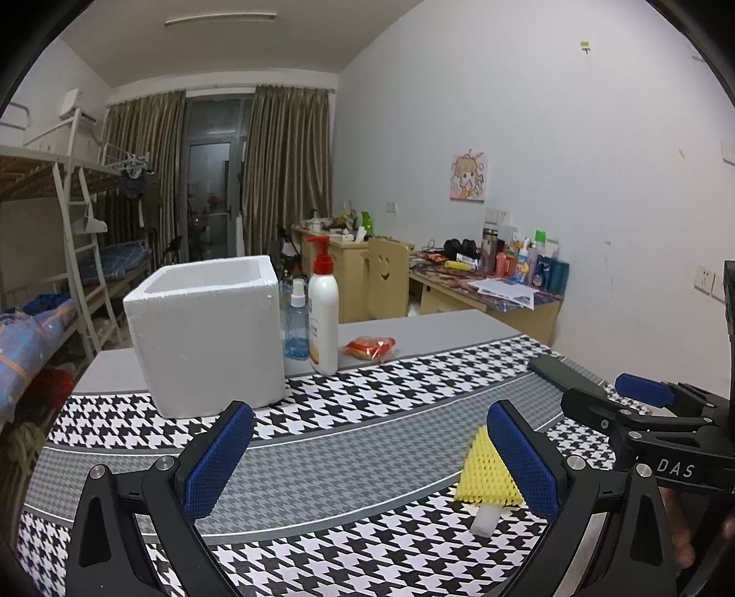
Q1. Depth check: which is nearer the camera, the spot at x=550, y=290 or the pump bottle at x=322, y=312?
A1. pump bottle at x=322, y=312

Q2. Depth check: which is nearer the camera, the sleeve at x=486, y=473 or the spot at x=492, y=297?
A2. sleeve at x=486, y=473

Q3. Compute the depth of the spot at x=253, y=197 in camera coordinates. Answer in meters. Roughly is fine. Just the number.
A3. 3.17

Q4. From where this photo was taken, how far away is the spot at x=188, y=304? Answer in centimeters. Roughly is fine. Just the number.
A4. 24

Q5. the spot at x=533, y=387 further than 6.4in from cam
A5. yes

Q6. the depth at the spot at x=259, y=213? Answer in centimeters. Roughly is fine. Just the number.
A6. 327

